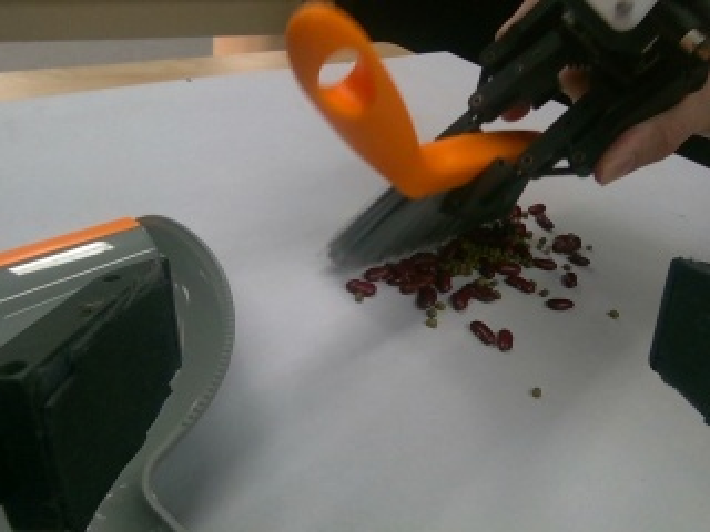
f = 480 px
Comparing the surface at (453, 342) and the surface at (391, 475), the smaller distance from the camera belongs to the surface at (391, 475).
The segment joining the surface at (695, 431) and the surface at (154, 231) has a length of 277 mm.
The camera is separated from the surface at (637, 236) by 360 mm.
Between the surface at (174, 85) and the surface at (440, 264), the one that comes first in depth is the surface at (440, 264).
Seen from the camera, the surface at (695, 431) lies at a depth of 221 mm.
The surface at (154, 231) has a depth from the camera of 241 mm.
